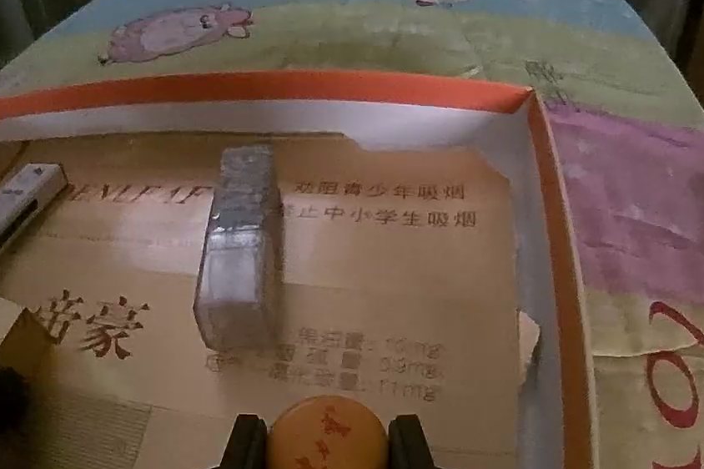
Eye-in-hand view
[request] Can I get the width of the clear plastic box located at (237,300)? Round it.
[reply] 0.02 m
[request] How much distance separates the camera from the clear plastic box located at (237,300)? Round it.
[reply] 0.14 m
